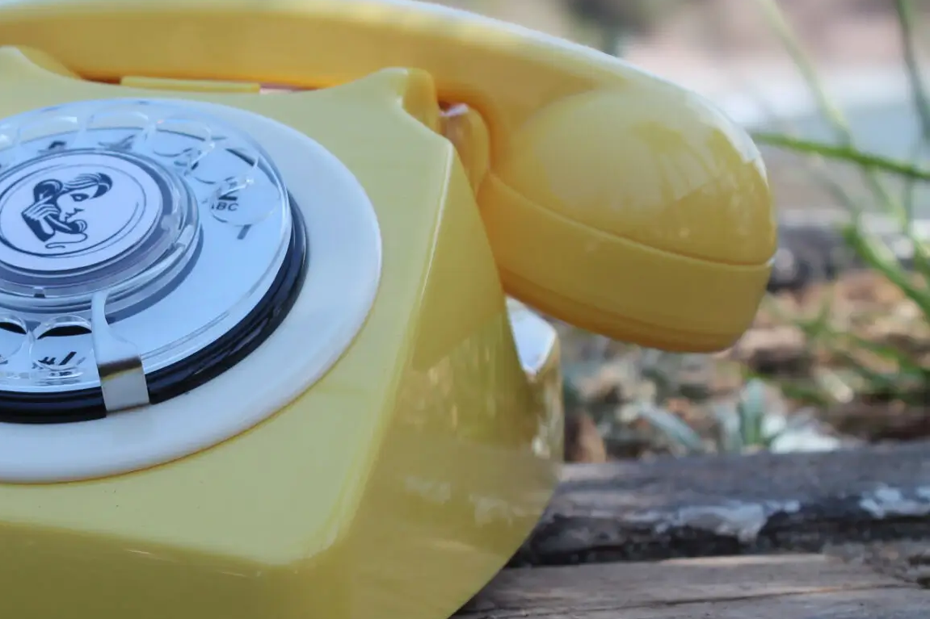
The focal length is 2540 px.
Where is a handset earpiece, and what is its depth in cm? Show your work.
Location: (633, 219)
Endpoints: (496, 160), (769, 274)
Apparent size = sqrt((769 - 496)**2 + (274 - 160)**2) = 296 px
True size ~ 5.6 cm
Distance = focal length * true size / apparent size = 2540 * 5.6 / 296 = 48.1 cm
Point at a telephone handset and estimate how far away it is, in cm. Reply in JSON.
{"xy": [530, 107], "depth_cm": 49.1}
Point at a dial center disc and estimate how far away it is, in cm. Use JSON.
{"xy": [69, 214], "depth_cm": 44.1}
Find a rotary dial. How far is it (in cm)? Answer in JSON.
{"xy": [80, 261], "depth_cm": 43.1}
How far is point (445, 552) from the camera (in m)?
0.423
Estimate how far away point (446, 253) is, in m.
0.436
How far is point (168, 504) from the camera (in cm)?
39.5
